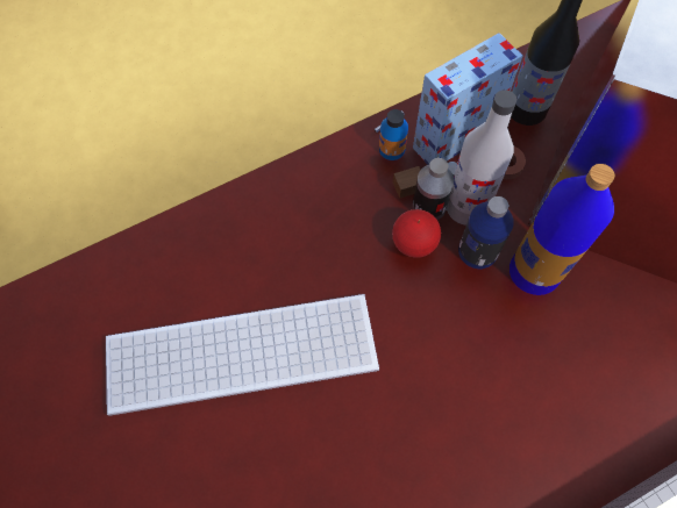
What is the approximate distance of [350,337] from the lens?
1.013m

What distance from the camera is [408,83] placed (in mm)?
2231

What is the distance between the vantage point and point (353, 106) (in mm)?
2193

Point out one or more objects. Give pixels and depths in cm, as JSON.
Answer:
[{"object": "keyboard", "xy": [239, 355], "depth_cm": 100.5}, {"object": "bottle", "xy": [483, 159], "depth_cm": 93.7}]

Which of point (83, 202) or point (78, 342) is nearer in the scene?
point (78, 342)

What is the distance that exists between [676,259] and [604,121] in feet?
1.065

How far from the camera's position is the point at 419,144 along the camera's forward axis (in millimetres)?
1150

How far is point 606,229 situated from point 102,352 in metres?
0.846

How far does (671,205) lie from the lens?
901 millimetres

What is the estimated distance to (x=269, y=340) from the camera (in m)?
1.013

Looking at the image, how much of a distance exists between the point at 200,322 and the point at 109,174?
1.251 meters

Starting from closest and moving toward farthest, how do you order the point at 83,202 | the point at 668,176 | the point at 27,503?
1. the point at 668,176
2. the point at 27,503
3. the point at 83,202

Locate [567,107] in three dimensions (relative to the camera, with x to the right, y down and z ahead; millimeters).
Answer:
(440, -282, 1215)

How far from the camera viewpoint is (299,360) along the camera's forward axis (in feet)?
3.283

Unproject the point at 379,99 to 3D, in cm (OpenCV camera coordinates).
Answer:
(14.5, -54.3, 220.4)

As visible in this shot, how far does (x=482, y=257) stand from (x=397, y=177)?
0.213 m

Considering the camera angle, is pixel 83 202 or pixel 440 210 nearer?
pixel 440 210

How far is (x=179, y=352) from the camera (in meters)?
1.009
